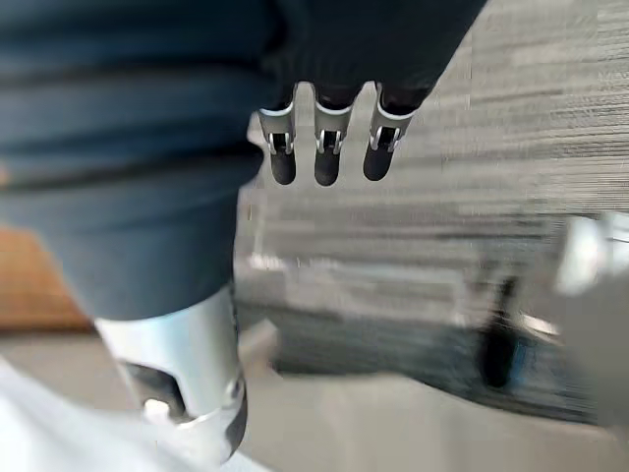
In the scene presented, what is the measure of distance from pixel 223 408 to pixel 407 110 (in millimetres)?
124

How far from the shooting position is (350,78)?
2.50 inches

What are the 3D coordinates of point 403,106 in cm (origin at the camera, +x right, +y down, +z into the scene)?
(3.8, -5.5, 11.6)

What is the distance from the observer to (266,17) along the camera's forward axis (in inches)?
1.83

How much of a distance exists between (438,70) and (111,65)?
0.064 meters

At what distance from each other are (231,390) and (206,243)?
4.8 centimetres

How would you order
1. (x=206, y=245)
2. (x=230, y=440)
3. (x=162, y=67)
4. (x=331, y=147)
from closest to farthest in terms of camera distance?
1. (x=162, y=67)
2. (x=206, y=245)
3. (x=230, y=440)
4. (x=331, y=147)

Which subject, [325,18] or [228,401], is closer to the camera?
[325,18]

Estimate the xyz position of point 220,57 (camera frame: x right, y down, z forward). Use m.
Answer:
(-0.014, -0.030, 0.047)

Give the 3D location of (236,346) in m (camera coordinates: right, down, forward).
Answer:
(-0.021, 0.030, 0.090)

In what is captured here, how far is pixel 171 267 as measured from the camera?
0.205 feet

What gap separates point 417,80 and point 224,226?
0.055 meters

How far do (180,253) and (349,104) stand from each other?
106 millimetres

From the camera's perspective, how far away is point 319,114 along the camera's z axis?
0.461 feet

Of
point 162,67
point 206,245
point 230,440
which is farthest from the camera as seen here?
point 230,440

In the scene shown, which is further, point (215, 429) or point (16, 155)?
point (215, 429)

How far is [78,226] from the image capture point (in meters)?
0.052

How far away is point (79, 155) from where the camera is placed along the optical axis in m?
0.047

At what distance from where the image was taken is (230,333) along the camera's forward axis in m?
0.084

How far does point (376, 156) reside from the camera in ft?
0.510

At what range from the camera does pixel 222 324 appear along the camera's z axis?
78 mm

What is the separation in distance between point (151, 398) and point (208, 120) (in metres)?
0.072
